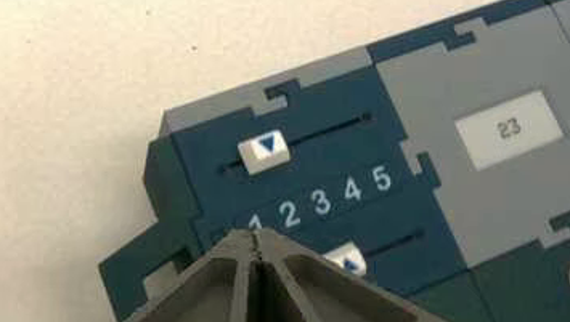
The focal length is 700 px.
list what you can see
gripper fingers, blue and grey panel, two sliders, printed numbers, white label or display, pale surface

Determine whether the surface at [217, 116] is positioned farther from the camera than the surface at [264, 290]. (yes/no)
Yes

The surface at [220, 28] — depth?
15.9 inches

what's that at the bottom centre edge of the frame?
the gripper's grey fingers

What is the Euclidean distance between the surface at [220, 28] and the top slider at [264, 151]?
5.6 inches

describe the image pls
A gripper is over a blue and grey task board with two white sliders, the numbers 1 to 5 and a white rectangle reading 23, on a pale surface.

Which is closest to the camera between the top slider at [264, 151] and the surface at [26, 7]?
The top slider at [264, 151]

